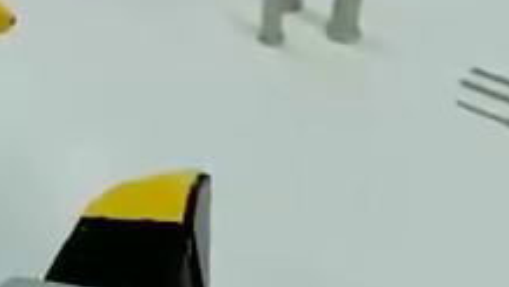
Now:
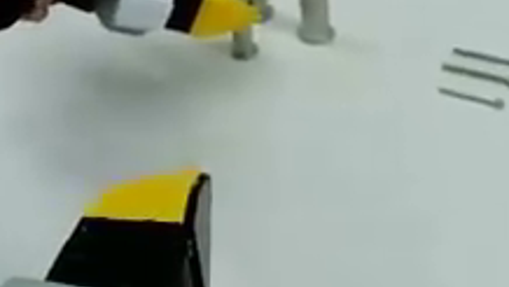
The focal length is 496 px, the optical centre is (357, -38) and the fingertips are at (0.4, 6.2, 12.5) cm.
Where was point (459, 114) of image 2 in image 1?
[472, 128]
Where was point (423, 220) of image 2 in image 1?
[435, 221]
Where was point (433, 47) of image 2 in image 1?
[452, 62]
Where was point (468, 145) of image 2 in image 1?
[477, 160]
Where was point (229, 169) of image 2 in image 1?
[243, 154]
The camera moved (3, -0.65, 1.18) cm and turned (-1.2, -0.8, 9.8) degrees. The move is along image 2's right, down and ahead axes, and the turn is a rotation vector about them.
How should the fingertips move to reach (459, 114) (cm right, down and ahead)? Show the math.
Same point in image 1: (472, 128)
Lens distortion: too large to triangulate
Depth: about 26.0 cm
Right of the camera: about 5.6 cm
Down from the camera: about 8.4 cm
Offset = (right, down, depth) - fingertips = (5.6, 8.4, 26.0) - (0.4, 6.2, 12.5) = (5.2, 2.2, 13.5) cm
Would the fingertips close on that exact spot? no
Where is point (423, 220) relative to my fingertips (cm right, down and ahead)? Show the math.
Same point in image 1: (435, 221)
Lens distortion: too large to triangulate
Depth: about 19.7 cm
Right of the camera: about 2.9 cm
Down from the camera: about 11.4 cm
Offset = (right, down, depth) - fingertips = (2.9, 11.4, 19.7) - (0.4, 6.2, 12.5) = (2.5, 5.2, 7.2) cm
Would the fingertips close on that exact spot? no
